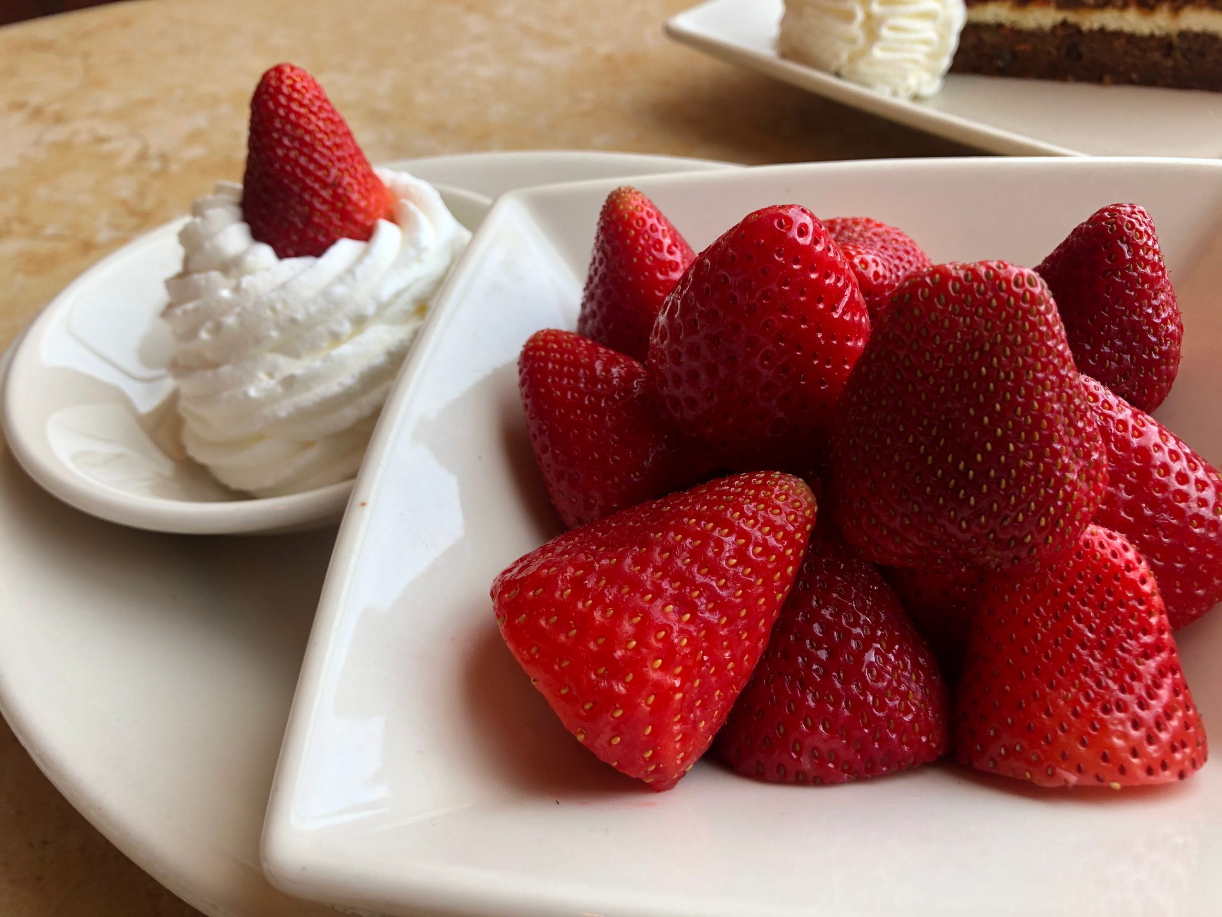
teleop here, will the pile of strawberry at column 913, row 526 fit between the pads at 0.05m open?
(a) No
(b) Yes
(a) No
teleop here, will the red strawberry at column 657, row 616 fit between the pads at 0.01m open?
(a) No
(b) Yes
(a) No
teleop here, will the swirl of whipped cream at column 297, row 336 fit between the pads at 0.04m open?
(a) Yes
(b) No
(b) No
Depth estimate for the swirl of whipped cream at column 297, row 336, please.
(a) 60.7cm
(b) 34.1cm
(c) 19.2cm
(b) 34.1cm
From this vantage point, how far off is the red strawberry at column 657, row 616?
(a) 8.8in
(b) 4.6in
(a) 8.8in
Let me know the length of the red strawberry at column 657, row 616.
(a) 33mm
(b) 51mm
(b) 51mm
